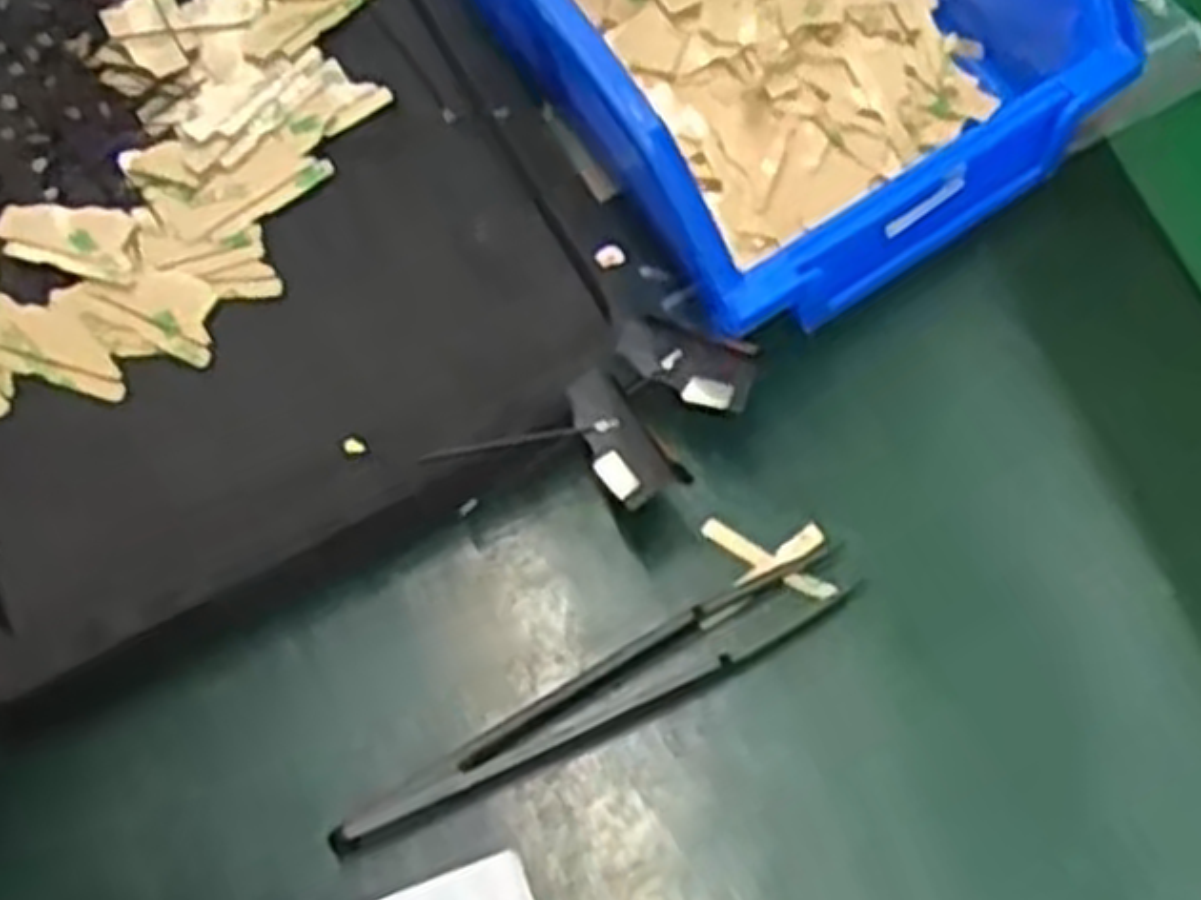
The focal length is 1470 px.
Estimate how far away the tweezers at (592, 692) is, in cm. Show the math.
Edges: (340, 856), (835, 545)
True size parallel to the image plane ≈ 11.3 cm
Apparent size = √((835 − 340)² + (856 − 545)²) = 585 px
Depth = focal length × true size ÷ apparent size = 1470 × 11.3 ÷ 585 = 28.4 cm
